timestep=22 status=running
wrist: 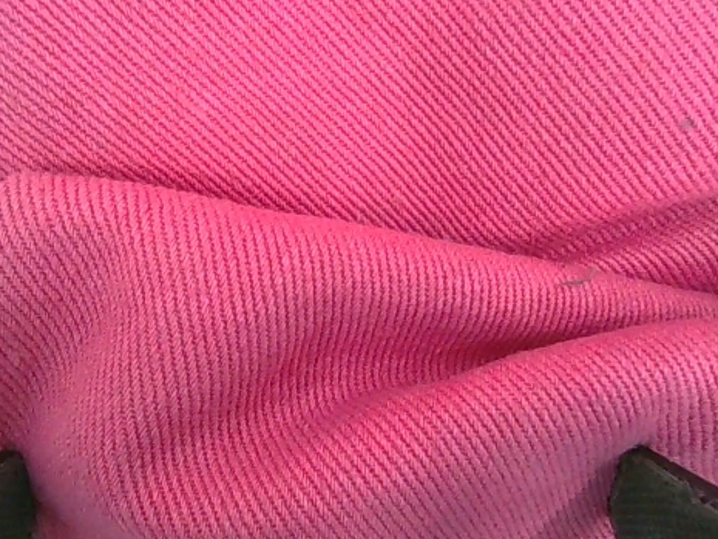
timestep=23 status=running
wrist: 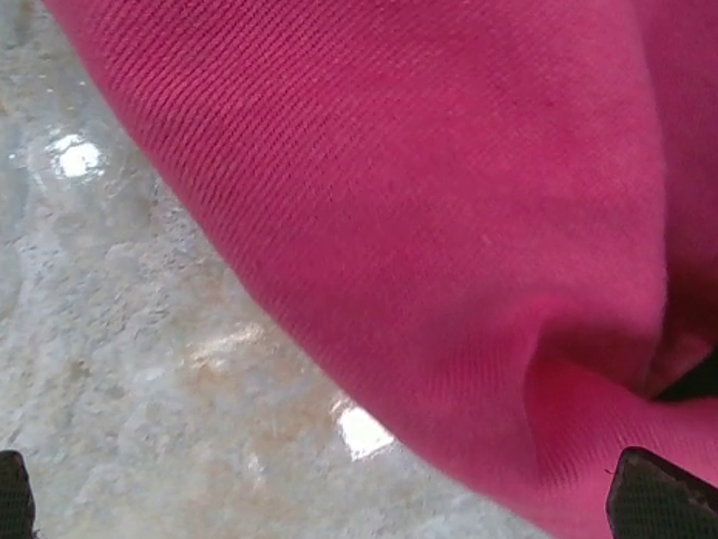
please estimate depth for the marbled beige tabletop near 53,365 0.18 m
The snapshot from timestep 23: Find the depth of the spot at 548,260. 0.12 m
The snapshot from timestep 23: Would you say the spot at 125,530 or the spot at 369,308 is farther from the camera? the spot at 125,530
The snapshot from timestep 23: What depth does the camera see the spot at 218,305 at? 0.18 m
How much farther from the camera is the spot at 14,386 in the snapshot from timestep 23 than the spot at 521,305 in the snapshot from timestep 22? 0.09 m
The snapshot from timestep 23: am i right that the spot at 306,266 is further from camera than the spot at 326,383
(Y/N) N
